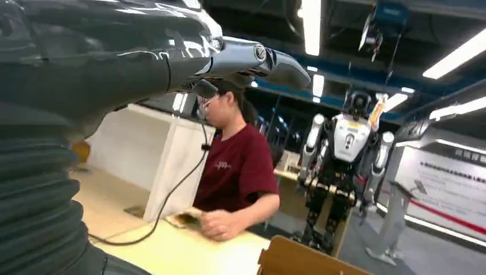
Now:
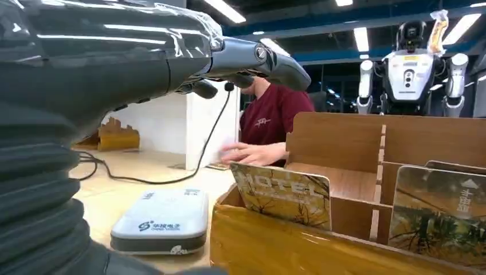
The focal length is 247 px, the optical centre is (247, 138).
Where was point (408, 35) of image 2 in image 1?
[357, 104]
